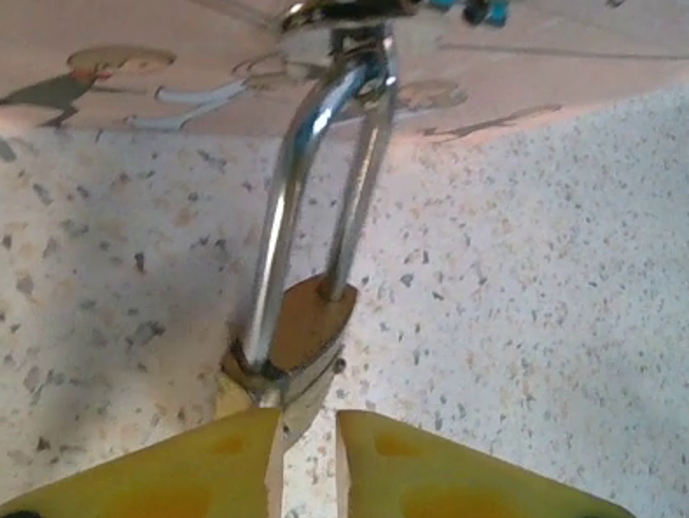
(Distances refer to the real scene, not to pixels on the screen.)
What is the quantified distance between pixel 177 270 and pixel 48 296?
2.4 cm

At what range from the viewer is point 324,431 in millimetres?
142

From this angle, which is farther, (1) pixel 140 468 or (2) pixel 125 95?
(2) pixel 125 95

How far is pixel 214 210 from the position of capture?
13.0 centimetres

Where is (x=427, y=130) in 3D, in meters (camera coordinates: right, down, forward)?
(0.019, -0.030, 0.160)

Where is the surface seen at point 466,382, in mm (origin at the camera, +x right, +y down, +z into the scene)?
(30, 31, 178)

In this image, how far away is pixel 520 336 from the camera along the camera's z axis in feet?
0.653

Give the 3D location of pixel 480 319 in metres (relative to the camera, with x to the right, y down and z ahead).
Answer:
(0.036, 0.016, 0.187)

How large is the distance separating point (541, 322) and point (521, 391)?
24 millimetres

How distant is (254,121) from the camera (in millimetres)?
124

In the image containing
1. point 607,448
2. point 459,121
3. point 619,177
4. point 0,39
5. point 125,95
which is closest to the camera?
point 0,39

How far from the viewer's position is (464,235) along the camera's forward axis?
7.38 inches

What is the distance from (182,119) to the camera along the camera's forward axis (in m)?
0.115

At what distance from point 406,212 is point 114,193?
79 mm

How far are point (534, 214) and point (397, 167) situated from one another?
0.212ft

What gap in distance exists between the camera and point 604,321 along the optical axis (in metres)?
0.238

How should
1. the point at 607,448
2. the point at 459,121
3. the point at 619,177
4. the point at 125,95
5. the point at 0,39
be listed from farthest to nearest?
the point at 619,177
the point at 607,448
the point at 459,121
the point at 125,95
the point at 0,39

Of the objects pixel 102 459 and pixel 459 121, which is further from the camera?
pixel 459 121

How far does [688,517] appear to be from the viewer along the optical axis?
0.258m

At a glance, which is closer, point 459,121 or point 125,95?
point 125,95

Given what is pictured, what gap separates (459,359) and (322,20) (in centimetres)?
12.1

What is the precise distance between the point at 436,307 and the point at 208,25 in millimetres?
113

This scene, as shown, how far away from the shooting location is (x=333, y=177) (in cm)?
15.4
